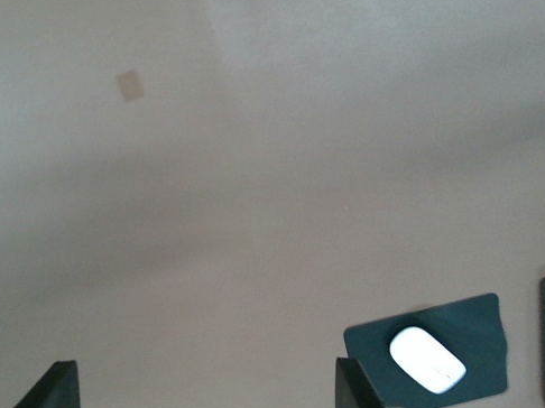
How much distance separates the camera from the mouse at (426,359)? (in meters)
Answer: 0.553
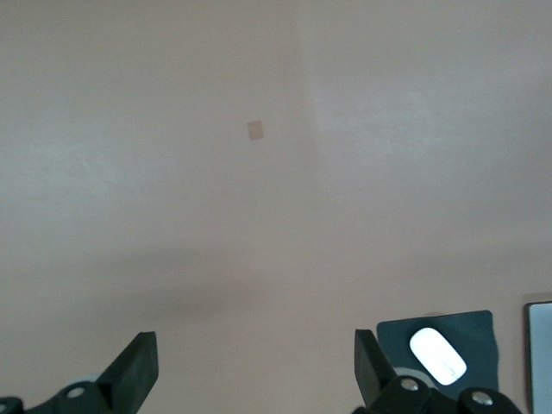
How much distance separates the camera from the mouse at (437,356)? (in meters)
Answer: 0.569
